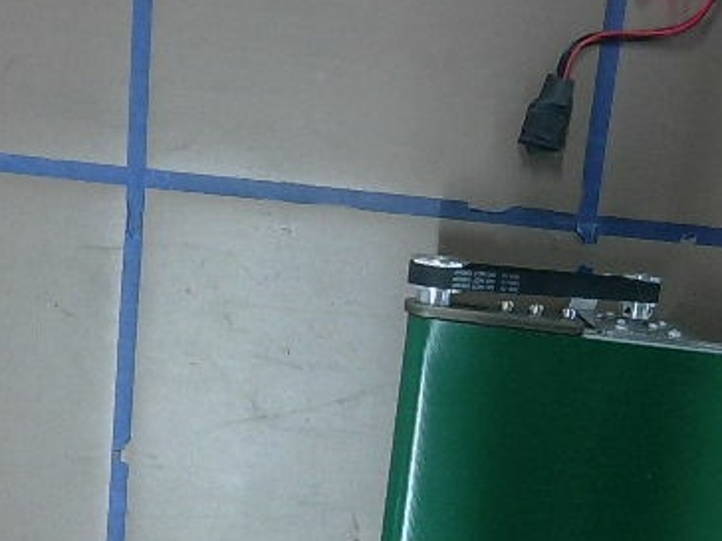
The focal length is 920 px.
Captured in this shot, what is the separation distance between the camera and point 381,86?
1.573ft

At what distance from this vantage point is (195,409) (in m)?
0.507

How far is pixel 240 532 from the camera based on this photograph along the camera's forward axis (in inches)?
20.22

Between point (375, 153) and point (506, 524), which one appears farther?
point (375, 153)

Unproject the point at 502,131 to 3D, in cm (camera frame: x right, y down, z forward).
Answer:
(7.3, -7.1, 47.8)

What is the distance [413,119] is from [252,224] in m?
0.101

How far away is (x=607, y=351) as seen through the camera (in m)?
0.416

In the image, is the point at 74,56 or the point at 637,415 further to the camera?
the point at 74,56

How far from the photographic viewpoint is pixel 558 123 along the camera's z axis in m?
0.464

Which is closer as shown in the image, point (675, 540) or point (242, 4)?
point (675, 540)

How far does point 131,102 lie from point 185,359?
140 millimetres

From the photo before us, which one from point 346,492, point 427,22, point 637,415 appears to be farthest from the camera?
point 346,492

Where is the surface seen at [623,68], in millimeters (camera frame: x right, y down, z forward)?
(133, -102, 471)

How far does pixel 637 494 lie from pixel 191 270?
255mm

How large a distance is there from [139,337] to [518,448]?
215 mm

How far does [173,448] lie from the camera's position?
0.510 metres

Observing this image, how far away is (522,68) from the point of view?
47.4cm

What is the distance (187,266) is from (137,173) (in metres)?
0.055

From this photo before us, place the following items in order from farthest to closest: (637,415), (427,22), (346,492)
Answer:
(346,492) > (427,22) > (637,415)

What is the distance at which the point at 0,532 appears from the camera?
0.522m

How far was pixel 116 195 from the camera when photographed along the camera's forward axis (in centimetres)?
49.5

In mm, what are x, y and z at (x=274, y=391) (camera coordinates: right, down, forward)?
(-47, 67, 503)

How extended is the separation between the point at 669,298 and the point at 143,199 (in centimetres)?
28.3
